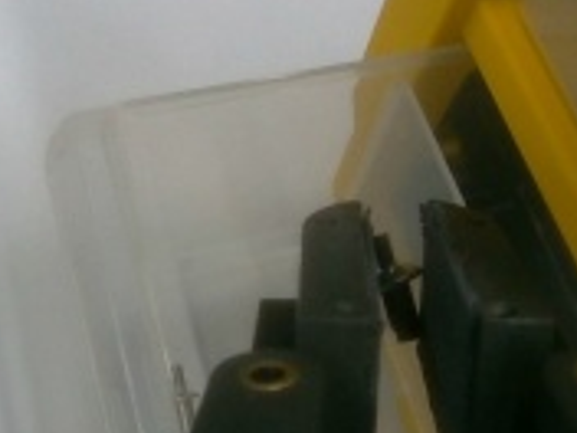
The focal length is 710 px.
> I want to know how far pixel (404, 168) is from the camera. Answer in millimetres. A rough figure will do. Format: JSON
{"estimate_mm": 172}
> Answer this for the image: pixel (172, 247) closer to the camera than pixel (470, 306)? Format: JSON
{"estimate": false}
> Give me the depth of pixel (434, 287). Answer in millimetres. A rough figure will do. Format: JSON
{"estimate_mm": 92}
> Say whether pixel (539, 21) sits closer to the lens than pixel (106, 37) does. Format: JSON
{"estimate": true}
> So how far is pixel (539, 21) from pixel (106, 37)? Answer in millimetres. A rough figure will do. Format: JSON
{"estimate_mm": 180}
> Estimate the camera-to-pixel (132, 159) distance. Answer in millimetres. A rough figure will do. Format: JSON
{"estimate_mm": 153}
